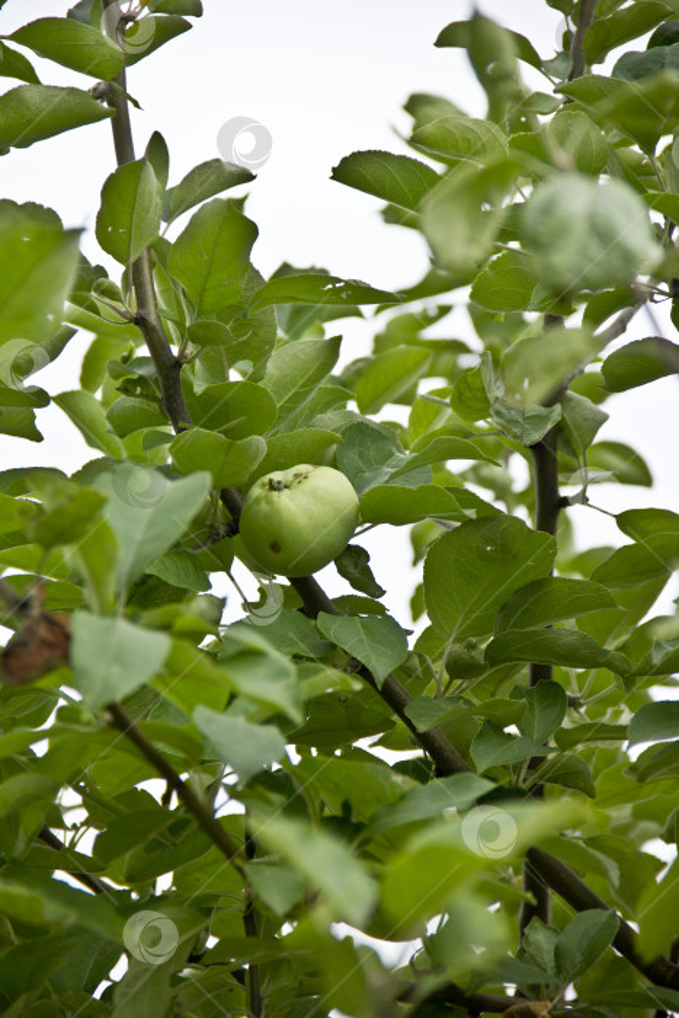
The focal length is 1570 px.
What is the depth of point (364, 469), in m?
0.888
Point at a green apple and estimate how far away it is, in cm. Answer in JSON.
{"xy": [298, 518], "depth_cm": 81.1}
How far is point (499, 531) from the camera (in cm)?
84.4
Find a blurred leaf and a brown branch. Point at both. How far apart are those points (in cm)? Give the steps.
Blurred leaf: at (319, 291), depth ≈ 90.3 cm
Brown branch: at (387, 688), depth ≈ 82.4 cm
Offset across the image ≈ 22.3 cm
Depth offset = 90.3 - 82.4 = 7.9 cm
Straight-line distance = sqrt(offset across the image^2 + depth offset^2) = sqrt(22.3^2 + 7.9^2) = 23.7 cm
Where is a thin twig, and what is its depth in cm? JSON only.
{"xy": [178, 786], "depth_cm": 62.5}
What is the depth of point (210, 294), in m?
0.862
